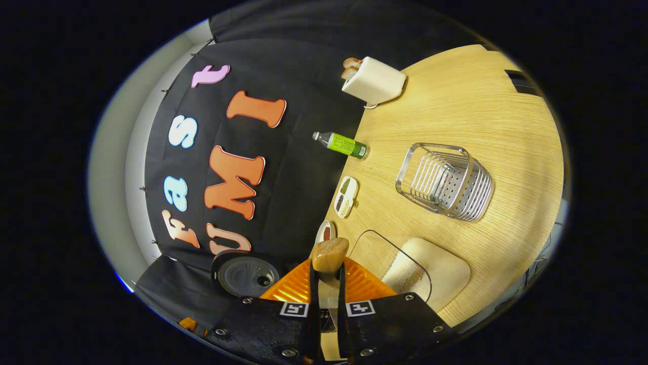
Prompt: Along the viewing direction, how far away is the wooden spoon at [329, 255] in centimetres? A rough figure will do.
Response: 10

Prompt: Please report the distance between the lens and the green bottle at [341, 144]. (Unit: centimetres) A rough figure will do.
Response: 52

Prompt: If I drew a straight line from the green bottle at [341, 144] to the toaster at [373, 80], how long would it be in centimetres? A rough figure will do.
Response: 26

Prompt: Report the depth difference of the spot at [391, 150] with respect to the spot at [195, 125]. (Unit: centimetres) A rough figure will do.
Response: -18

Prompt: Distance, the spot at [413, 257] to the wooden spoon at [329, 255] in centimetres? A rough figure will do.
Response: 21

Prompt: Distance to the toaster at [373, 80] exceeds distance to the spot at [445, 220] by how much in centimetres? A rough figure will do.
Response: 15

